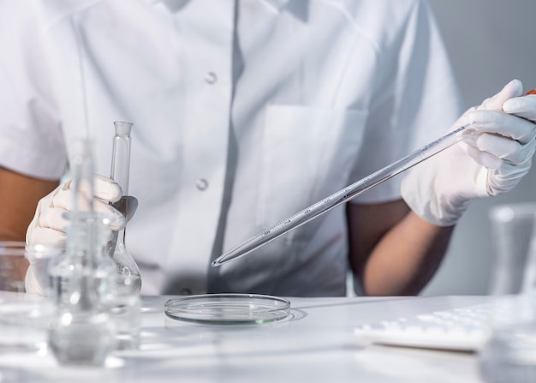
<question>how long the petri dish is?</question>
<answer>Around 97 mm</answer>
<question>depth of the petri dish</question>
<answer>Around 836 mm</answer>
